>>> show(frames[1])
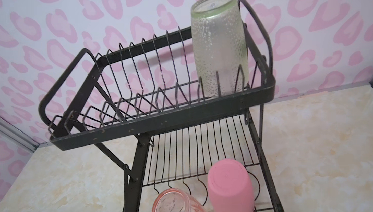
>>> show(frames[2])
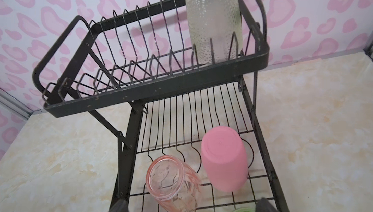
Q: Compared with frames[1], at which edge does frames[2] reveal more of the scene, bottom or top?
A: bottom
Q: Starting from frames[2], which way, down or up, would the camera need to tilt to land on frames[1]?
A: up
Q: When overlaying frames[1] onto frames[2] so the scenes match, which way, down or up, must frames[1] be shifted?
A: up
